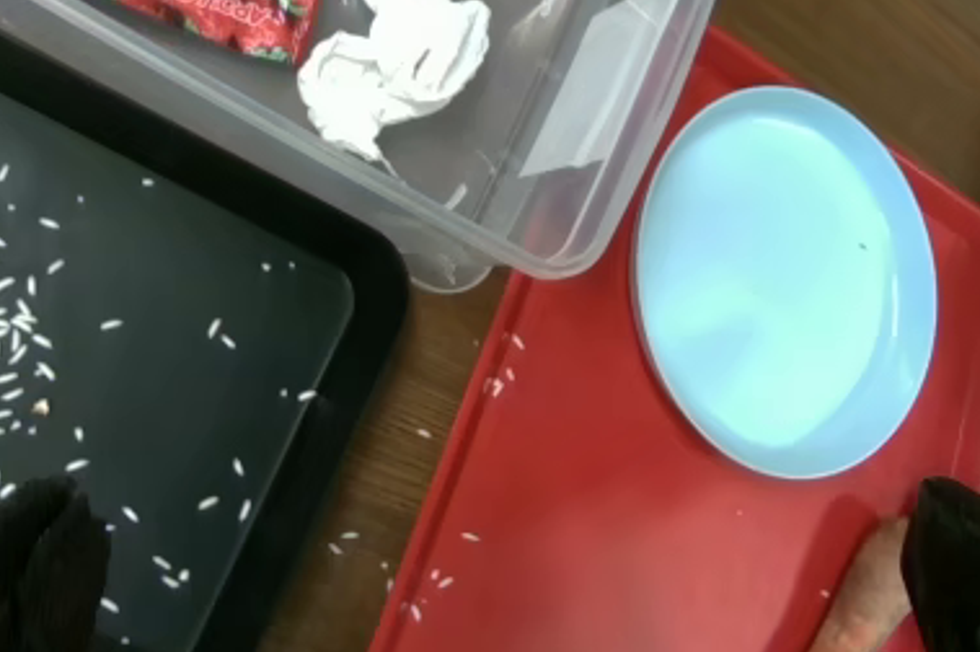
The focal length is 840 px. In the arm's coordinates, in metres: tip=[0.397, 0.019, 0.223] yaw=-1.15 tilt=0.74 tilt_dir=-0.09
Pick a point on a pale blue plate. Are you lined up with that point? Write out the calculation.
Pale blue plate: at (782, 236)
Going straight down, the gripper lands at: (239, 418)
Offset right in the picture ≈ 0.255 m
Offset up in the picture ≈ 0.085 m
Picture right, in the arm's axes = (cos(yaw), sin(yaw)) = (cos(-1.15), sin(-1.15)) = (0.408, -0.913)
Picture up, in the arm's axes = (-sin(yaw), cos(yaw)) = (0.913, 0.408)
Move = offset right · picture right + offset up · picture up = 0.255 · (0.408, -0.913) + 0.085 · (0.913, 0.408) = (0.182, -0.198) m
New position = tip + move = (0.397, 0.019) + (0.182, -0.198) = (0.579, -0.179) m
Length of the move = √(0.182² + (-0.198)²) = 0.269 m
Lined up (within 0.02 m)? 0.269 ≥ 0.02, so no
